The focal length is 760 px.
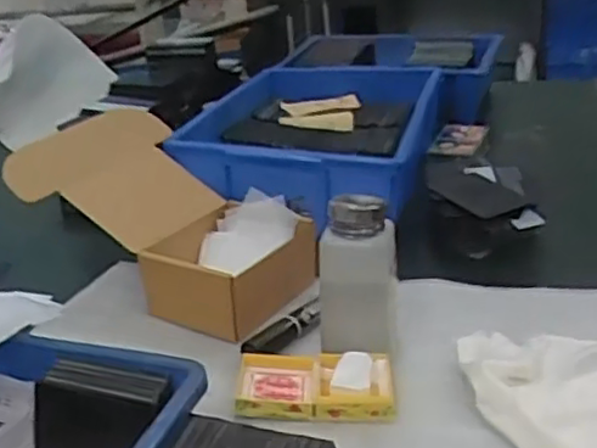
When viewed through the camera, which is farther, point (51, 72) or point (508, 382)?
point (51, 72)

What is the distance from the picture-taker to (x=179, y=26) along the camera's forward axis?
255.7 centimetres

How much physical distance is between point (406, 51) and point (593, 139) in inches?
11.23

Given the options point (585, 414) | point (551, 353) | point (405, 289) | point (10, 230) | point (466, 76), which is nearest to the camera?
point (585, 414)

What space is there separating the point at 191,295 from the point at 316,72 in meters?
0.508

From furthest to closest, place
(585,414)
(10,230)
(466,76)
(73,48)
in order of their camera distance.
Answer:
(73,48) → (466,76) → (10,230) → (585,414)

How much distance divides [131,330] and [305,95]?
47.7 cm

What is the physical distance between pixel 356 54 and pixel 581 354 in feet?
2.259

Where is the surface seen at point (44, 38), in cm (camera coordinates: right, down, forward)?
(-38.5, -28.2, 113.1)

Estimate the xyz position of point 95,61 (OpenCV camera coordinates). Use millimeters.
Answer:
(-323, -259, 1193)

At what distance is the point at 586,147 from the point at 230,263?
548 mm

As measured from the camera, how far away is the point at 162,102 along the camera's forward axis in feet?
3.053

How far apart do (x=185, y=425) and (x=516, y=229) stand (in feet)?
1.202

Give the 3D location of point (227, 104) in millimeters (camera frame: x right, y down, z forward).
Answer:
(-86, -145, 921)

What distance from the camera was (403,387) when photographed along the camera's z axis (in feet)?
1.771

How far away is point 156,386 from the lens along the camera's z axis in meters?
0.466

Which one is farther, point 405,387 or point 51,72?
point 51,72

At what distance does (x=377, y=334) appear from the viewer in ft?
1.945

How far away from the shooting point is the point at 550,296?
644mm

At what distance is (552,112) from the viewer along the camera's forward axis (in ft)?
3.495

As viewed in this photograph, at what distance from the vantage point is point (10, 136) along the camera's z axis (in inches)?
46.82

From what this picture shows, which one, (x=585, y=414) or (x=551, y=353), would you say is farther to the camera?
(x=551, y=353)

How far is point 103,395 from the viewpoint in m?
0.463
